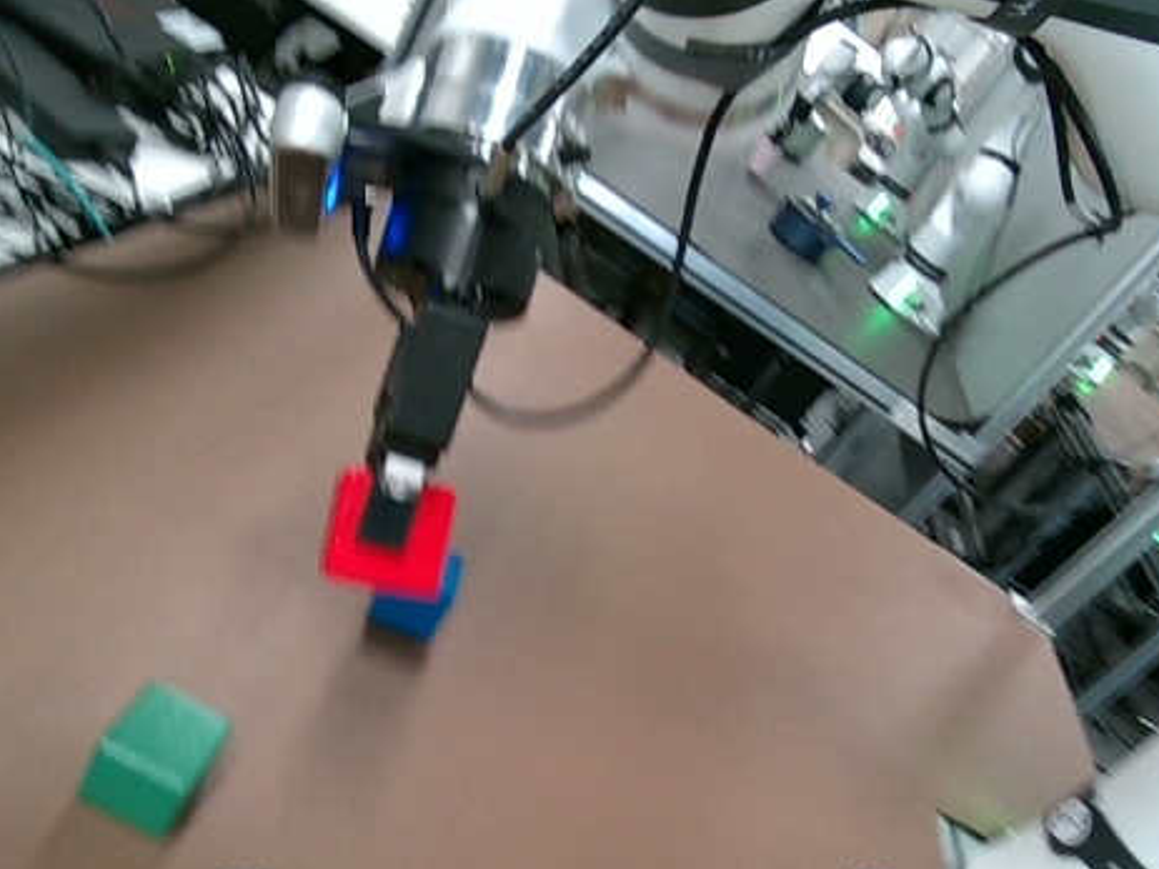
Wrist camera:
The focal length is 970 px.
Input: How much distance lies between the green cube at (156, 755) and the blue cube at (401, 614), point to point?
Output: 237 mm.
